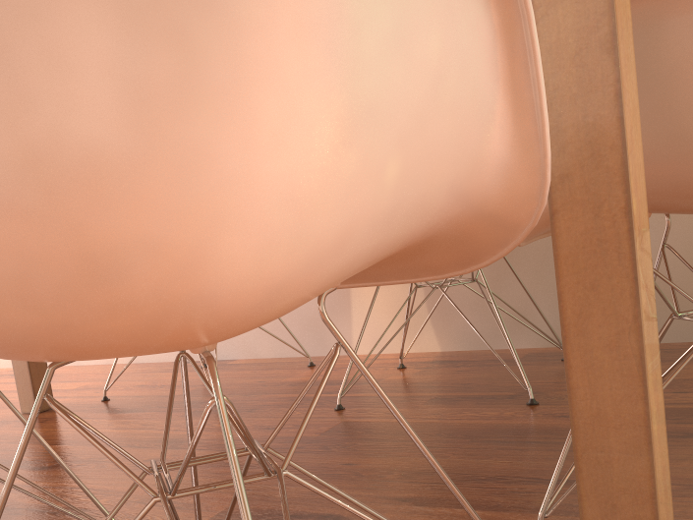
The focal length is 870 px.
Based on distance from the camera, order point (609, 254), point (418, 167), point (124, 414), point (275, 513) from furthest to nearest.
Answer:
point (124, 414) > point (275, 513) > point (609, 254) > point (418, 167)

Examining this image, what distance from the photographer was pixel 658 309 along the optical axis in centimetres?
249

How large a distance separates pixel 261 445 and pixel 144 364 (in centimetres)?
262

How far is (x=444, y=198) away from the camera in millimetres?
788

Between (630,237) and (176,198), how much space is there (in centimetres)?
46

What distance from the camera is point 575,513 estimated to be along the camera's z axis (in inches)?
51.4

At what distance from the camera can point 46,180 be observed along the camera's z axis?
54cm

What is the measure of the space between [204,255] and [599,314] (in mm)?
438

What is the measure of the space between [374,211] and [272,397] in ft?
5.99

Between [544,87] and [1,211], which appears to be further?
[544,87]

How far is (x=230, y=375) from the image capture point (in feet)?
9.42

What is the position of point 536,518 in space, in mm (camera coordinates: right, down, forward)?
(286, 390, 1303)

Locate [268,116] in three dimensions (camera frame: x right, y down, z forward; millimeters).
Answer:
(-50, -91, 563)

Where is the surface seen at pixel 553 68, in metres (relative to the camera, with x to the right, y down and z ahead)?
(0.19, -0.18, 0.84)

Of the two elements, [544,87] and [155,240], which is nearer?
[155,240]

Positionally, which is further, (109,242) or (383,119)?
(383,119)

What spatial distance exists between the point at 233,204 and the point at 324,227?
0.27ft

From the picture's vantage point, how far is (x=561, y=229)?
0.86 m

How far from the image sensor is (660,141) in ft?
3.62

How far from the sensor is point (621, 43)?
83cm

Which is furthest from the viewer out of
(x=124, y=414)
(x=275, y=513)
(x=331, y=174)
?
(x=124, y=414)

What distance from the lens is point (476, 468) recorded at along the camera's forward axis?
158 cm

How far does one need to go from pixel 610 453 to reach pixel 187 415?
47 centimetres
